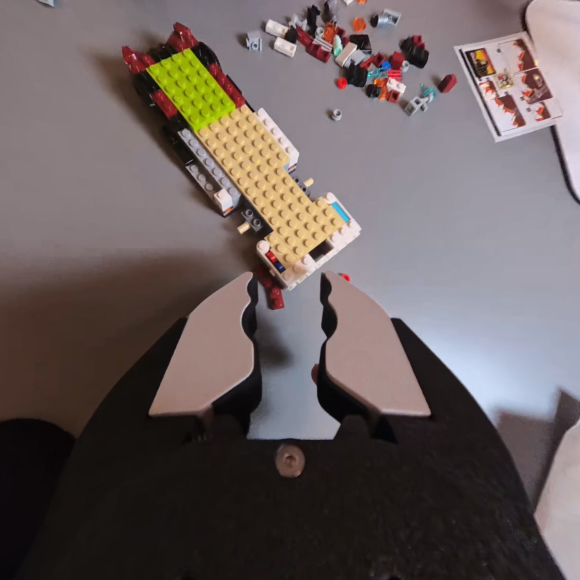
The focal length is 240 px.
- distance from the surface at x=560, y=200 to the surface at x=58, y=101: 0.404 metres
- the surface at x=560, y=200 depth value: 0.216 metres
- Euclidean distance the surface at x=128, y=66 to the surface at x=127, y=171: 0.066 metres
